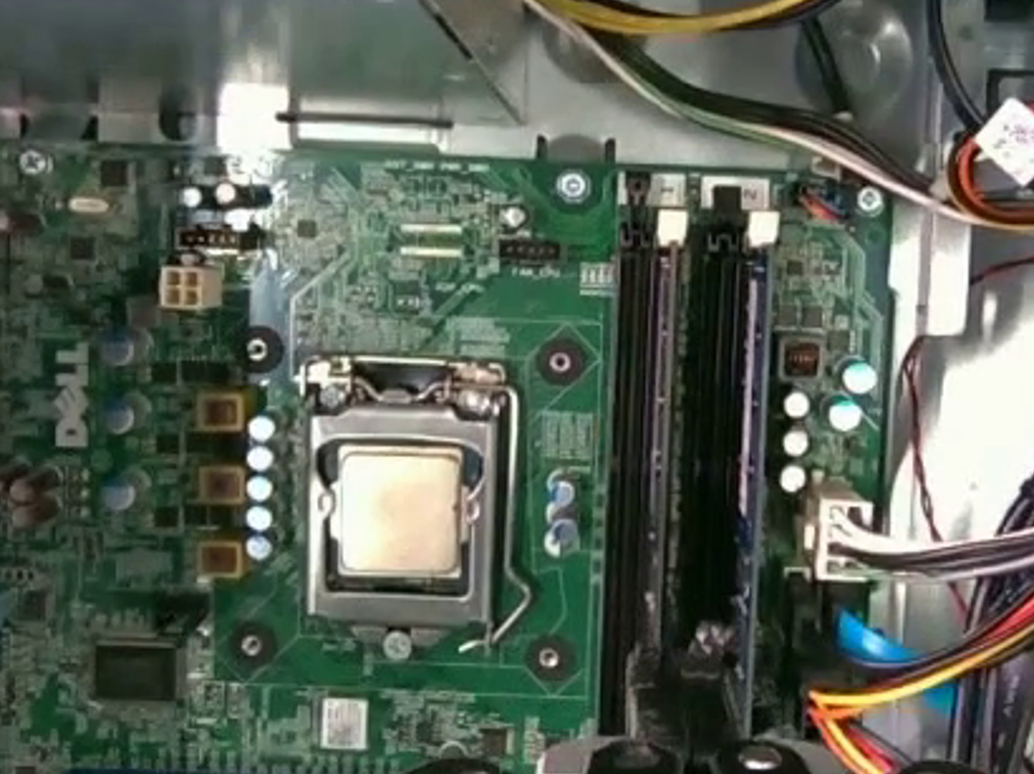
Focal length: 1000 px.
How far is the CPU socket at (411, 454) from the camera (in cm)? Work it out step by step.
Actual span ≈ 6.5 cm
Opposite edges: (411, 361), (411, 626)
Apparent span = 626 - 361 = 265 px
Distance from the camera = focal length * actual span / apparent span = 1000 * 6.5 / 265 = 24.5 cm
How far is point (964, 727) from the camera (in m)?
0.207
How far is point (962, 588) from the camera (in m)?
0.254
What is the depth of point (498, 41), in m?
0.194
